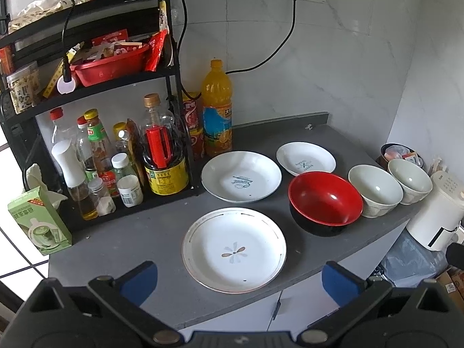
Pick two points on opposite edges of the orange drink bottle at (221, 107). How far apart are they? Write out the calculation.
Actual size: about 7.8 cm
Opposite edges: (202, 107), (232, 107)
Size in the image = 232 - 202 = 30 px
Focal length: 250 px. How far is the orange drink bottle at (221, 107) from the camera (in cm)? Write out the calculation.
Depth = focal length * actual size / size in the image = 250 * 7.8 / 30 = 65.0 cm
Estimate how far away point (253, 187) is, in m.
0.635
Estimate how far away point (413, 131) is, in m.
1.032
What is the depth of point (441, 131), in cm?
87.4
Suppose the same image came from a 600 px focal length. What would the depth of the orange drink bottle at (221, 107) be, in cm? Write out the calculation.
Depth = focal length * actual size / size in the image = 600 * 7.8 / 30 = 156.0 cm
